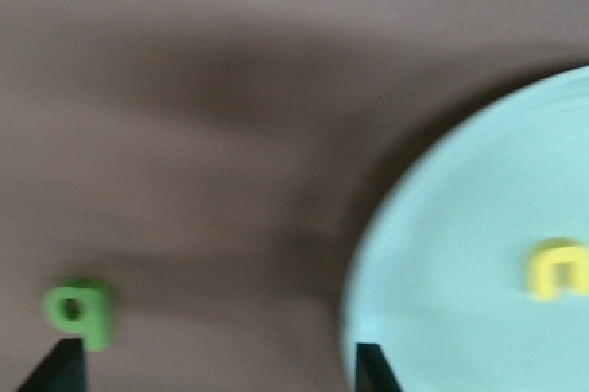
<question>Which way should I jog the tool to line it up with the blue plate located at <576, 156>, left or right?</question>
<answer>right</answer>
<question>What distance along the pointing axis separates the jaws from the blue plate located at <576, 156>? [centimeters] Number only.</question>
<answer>3.8</answer>
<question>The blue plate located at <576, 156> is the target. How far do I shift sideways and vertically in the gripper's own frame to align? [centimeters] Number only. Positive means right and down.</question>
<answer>13.1, -6.1</answer>
